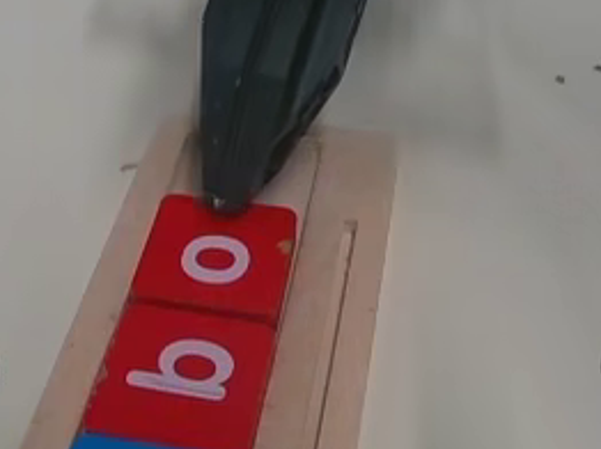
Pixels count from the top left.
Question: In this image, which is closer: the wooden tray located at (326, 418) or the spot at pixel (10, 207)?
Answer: The wooden tray located at (326, 418).

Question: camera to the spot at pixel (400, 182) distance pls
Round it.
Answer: 23 cm.

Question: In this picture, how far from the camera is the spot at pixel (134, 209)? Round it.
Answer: 19 cm.

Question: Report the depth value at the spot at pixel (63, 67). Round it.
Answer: 25 cm.

